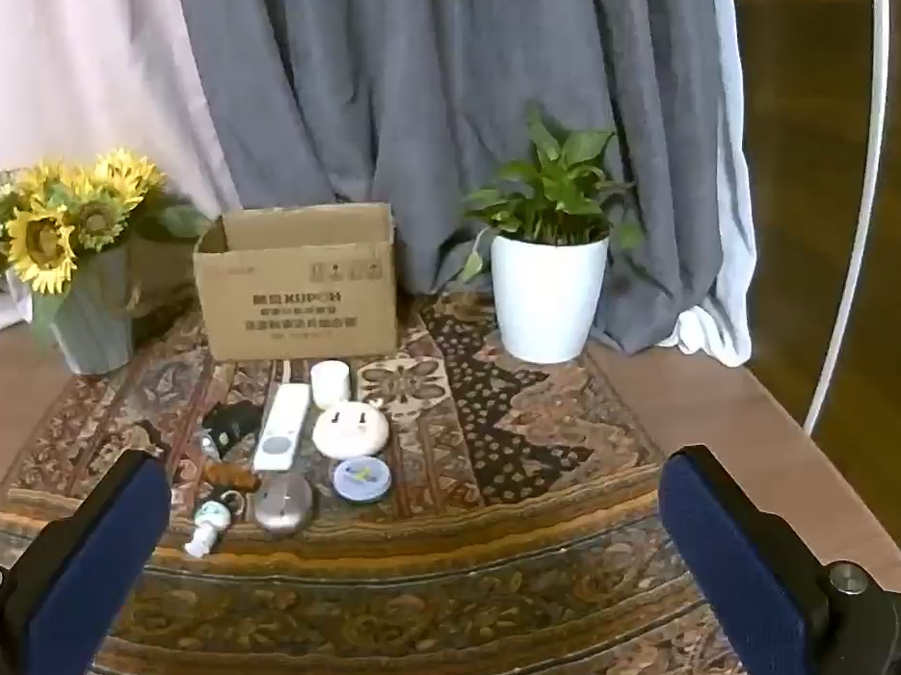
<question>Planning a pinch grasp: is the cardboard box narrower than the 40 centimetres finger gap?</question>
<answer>Yes.</answer>
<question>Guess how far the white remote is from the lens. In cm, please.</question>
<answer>57.4</answer>
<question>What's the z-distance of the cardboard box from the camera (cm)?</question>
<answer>66.4</answer>
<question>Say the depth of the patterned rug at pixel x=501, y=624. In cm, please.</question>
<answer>35.9</answer>
